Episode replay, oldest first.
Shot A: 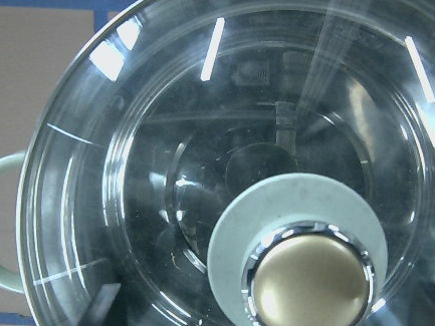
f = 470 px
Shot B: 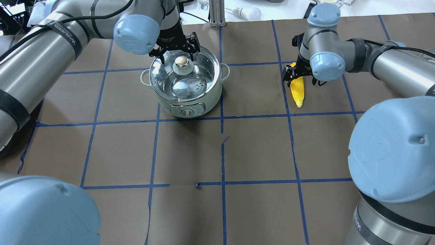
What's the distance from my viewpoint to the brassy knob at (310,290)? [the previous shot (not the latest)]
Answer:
15.0 centimetres
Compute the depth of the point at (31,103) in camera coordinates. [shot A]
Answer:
34.2 centimetres
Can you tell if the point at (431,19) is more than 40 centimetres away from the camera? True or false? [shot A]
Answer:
false
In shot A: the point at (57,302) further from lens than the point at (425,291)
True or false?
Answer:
true
